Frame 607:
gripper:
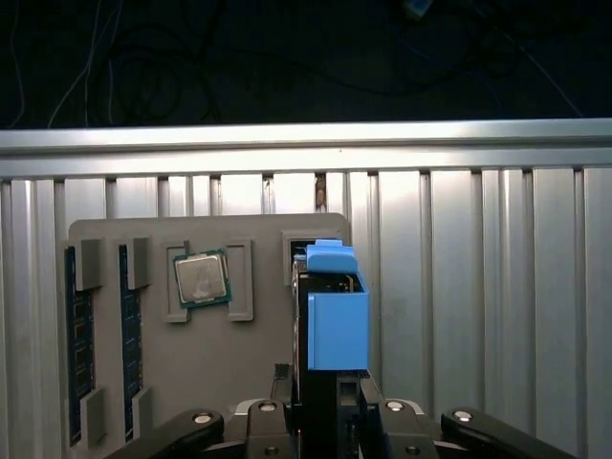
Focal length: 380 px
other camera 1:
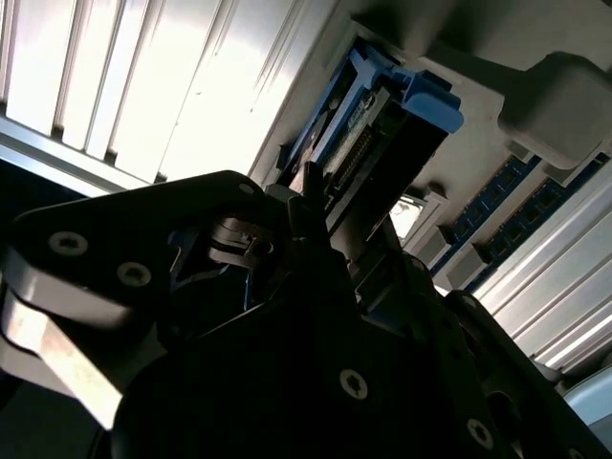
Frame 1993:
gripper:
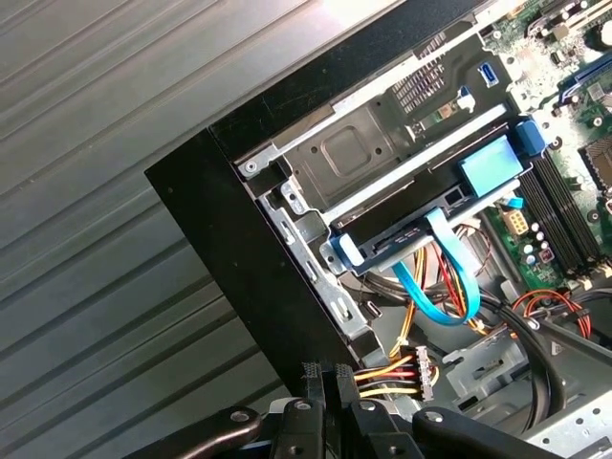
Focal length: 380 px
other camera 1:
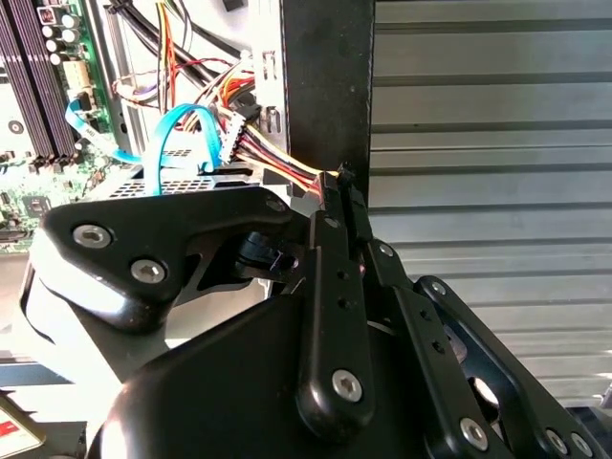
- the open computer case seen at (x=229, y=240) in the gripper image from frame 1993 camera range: 170 mm
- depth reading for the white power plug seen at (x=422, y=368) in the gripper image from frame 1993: 171 mm
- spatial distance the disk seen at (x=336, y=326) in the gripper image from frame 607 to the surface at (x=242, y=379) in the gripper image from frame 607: 183 mm
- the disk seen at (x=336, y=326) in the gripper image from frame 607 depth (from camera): 123 mm
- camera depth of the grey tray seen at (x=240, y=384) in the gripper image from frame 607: 279 mm
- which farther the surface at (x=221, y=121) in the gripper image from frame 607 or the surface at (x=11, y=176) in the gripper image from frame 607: The surface at (x=221, y=121) in the gripper image from frame 607
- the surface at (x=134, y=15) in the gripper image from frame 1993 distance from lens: 327 mm
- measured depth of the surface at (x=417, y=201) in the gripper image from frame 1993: 191 mm
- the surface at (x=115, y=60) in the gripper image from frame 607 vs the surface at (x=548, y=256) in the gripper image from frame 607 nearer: The surface at (x=548, y=256) in the gripper image from frame 607
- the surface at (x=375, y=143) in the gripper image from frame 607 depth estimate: 286 mm
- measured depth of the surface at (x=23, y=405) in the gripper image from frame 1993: 357 mm
